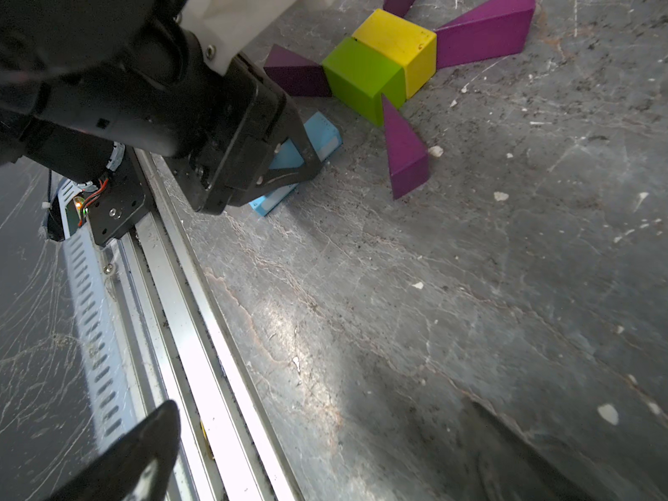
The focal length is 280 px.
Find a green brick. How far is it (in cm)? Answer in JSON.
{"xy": [363, 76], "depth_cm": 20.1}
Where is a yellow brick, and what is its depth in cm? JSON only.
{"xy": [388, 34], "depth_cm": 20.6}
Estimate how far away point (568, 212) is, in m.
0.158
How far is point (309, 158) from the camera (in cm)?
20.1
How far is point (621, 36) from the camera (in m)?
0.178
